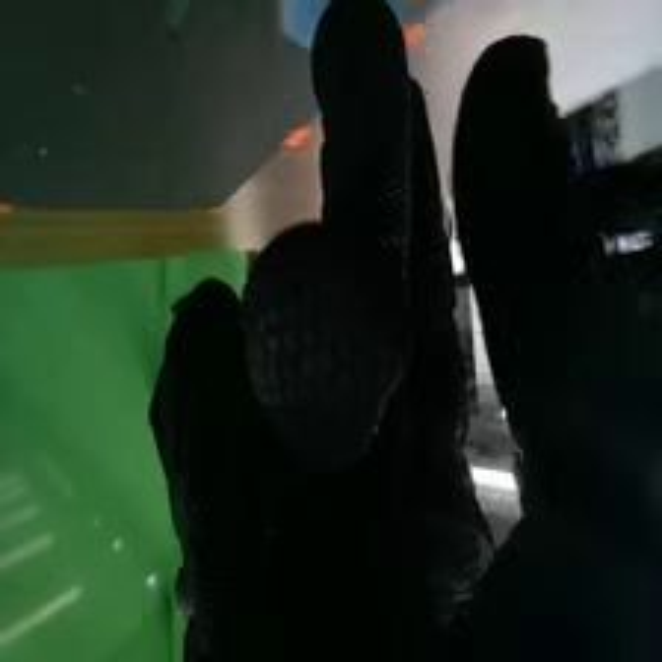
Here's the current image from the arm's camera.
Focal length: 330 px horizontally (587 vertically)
From where this photo was taken, how far away is the spot at pixel [10, 311]? (in cm) Round it. Digits only.
89
For this image, determine the depth of the spot at pixel [101, 294]. (in cm) Round it. Digits only.
108
Could you check which is nearer to the camera, the spot at pixel [202, 175] or the spot at pixel [143, 285]?
spot at pixel [202, 175]
